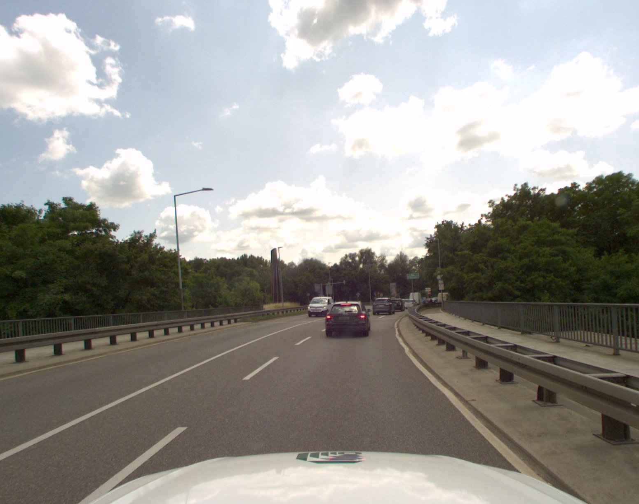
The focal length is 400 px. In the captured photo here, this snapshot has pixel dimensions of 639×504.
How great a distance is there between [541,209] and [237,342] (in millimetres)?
53492

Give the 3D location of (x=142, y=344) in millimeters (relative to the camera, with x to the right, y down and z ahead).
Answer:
(-6450, 3347, 14280)

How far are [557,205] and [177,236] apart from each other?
174 ft

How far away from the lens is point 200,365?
9326mm

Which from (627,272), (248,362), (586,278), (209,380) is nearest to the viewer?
(209,380)

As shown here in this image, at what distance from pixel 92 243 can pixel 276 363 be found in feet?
77.0

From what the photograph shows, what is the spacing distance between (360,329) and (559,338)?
7054 millimetres

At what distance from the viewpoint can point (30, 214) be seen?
26.5 meters

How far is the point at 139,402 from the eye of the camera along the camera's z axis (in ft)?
19.3

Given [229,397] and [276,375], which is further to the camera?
[276,375]

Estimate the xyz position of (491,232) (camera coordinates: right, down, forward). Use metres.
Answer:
(20.04, -2.13, 47.19)

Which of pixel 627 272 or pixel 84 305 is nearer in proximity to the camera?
pixel 84 305

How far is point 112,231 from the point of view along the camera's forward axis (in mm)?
30028

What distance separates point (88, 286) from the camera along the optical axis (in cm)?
2266

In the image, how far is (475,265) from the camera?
134 feet

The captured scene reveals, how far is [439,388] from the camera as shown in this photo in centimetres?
634

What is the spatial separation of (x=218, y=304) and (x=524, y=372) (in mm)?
33145

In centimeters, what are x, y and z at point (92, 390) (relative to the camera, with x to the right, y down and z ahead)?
(-406, 245, 693)

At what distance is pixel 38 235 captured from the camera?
21963 mm

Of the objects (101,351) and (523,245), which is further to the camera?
(523,245)

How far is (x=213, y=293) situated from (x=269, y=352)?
28.1 meters

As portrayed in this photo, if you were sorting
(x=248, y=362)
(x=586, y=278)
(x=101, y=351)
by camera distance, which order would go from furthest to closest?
(x=586, y=278)
(x=101, y=351)
(x=248, y=362)

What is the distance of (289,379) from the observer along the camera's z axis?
7.45m
